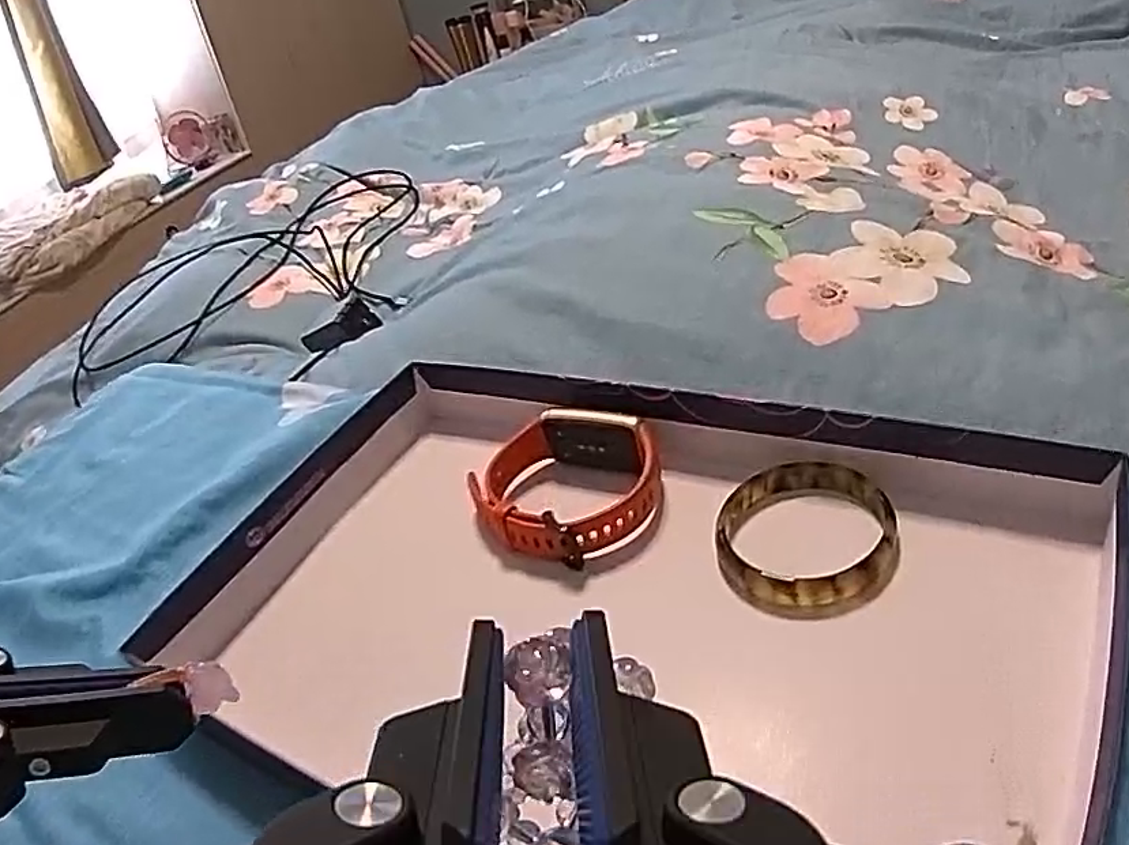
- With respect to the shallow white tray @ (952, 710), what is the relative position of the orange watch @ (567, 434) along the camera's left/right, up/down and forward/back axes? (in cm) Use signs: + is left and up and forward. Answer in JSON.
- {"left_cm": 10.4, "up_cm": 7.8, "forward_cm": 11.9}
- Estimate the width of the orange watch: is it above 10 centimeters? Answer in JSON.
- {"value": false}
